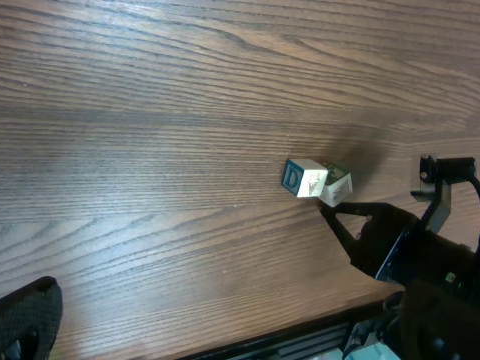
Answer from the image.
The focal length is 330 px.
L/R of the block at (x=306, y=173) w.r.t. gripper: right
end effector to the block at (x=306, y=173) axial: 209 mm
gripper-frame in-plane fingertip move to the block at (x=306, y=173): 76 mm to the right, 57 mm down
